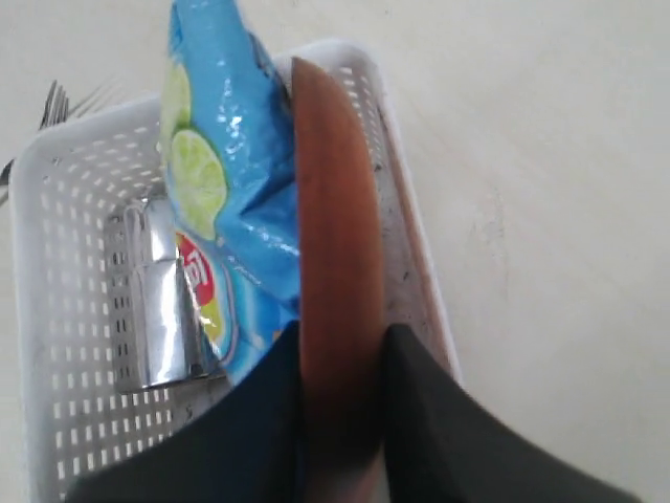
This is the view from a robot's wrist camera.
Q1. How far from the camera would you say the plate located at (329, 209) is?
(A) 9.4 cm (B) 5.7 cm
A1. (A) 9.4 cm

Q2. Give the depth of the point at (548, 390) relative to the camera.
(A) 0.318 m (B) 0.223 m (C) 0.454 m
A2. (B) 0.223 m

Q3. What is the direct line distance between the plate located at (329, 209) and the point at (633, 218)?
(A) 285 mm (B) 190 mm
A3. (B) 190 mm

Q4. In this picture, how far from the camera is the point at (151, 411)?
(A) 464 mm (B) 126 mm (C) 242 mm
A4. (C) 242 mm

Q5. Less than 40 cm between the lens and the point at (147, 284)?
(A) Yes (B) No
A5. (A) Yes

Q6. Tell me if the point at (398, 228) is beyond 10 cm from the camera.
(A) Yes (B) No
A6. (A) Yes

